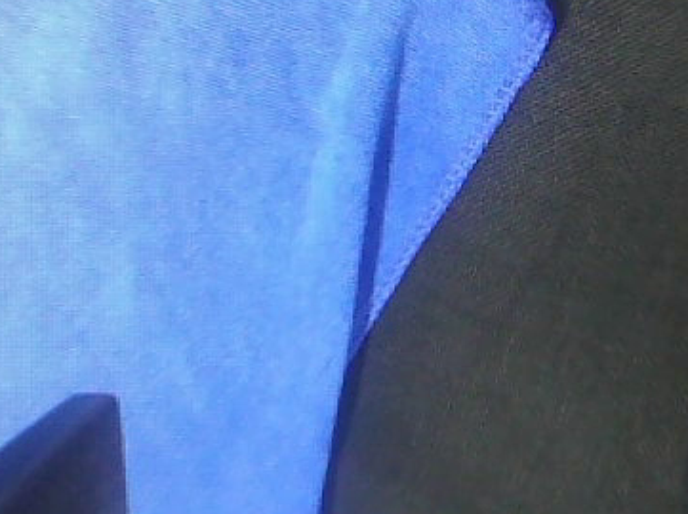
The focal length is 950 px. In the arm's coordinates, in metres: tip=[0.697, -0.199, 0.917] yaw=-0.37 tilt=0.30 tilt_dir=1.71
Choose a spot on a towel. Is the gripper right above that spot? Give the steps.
Towel: pixel (157, 65)
Going straight down, the gripper lands at: (467, 267)
Gap right in the image ≈ -0.092 m
Gap up in the image ≈ 0.057 m
Image right, in the arm's axes = (cos(yaw), sin(yaw)) = (cos(-0.37), sin(-0.37)) = (0.932, -0.362)
Image up, in the arm's axes = (-sin(yaw), cos(yaw)) = (0.362, 0.932)
Move = gap right × image right + gap up × image up = -0.092 × (0.932, -0.362) + 0.057 × (0.362, 0.932) = (-0.065, 0.086) m
Goal = tip + move = (0.697, -0.199) + (-0.065, 0.086) = (0.632, -0.113) m
Distance to move = √((-0.065)² + 0.086²) = 0.108 m
Lined up (within 0.02 m)? 0.108 ≥ 0.02, so no
